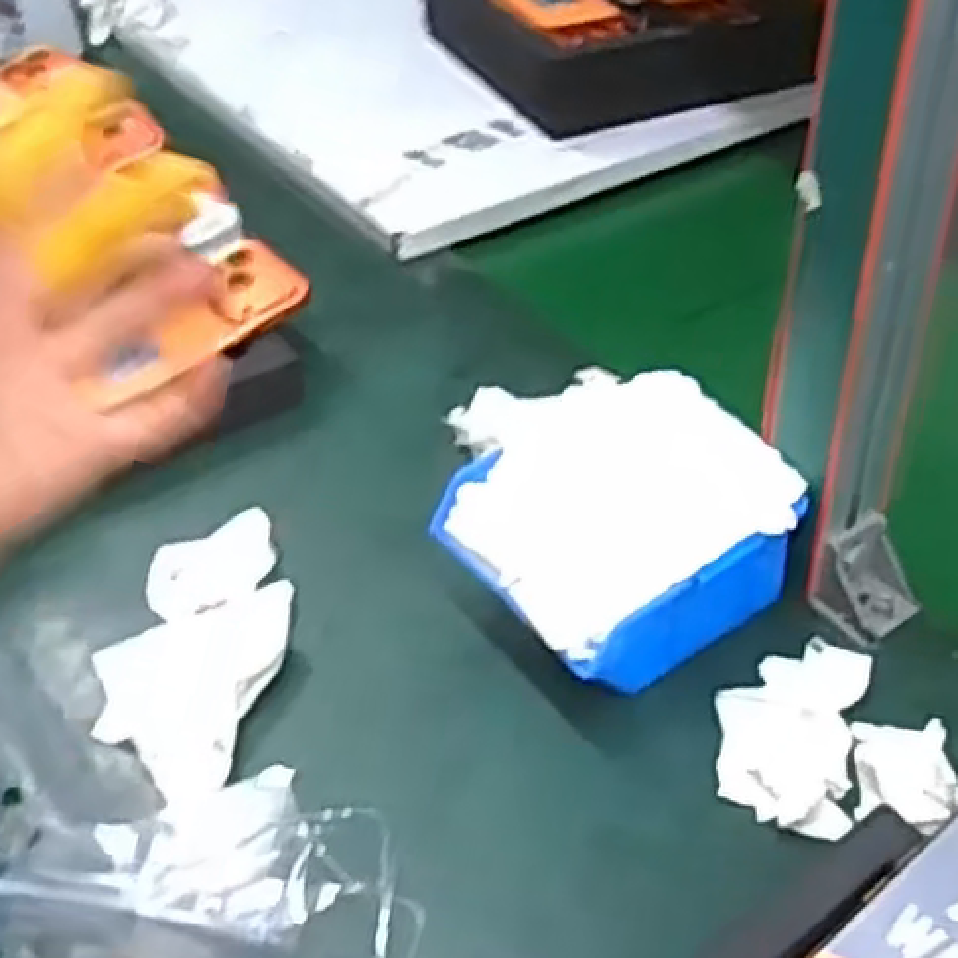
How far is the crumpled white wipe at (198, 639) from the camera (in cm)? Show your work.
Edge pixels: (263, 509), (141, 763)
True span ≈ 13.2 cm
Apparent span = sqrt((263 - 141)^2 + (763 - 509)^2) = 282 px
Focal length ≈ 1310 px
Depth = focal length * true span / apparent span = 1310 * 13.2 / 282 = 61.3 cm
